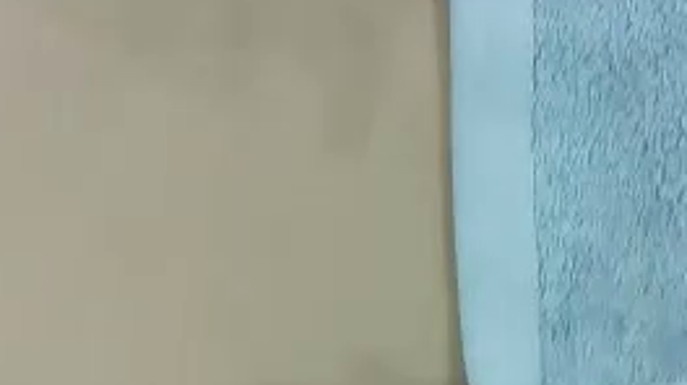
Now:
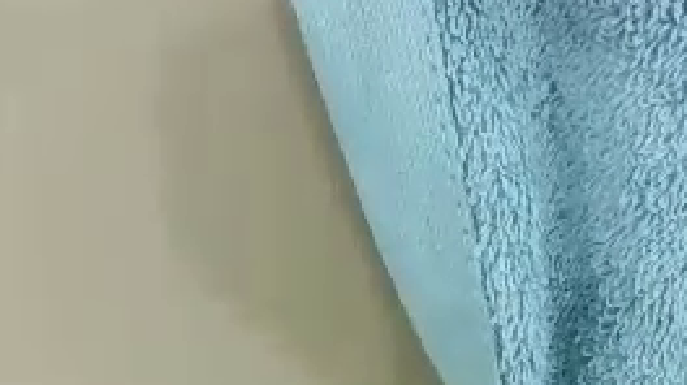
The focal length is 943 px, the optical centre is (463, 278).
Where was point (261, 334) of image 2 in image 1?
[434, 225]
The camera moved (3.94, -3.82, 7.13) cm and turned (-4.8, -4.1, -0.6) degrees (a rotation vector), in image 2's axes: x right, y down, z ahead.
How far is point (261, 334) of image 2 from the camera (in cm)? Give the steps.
In image 1: (434, 225)
Lens distortion: small
With the camera's turn undone = (434, 225) rotated by (4.8, 4.1, 0.6) degrees = (503, 145)
Disparity in x = 503 - 261 = 242 px
Pixels from centre = 503 - 463 = 40 px
Depth = (focal length · move right - pixels from centre · move ahead) / disparity = (943 · 3.94 - 40 · 7.13) / 242 = (3715.42 - 285.2) / 242 = 3430.22 / 242 = 14.2 cm
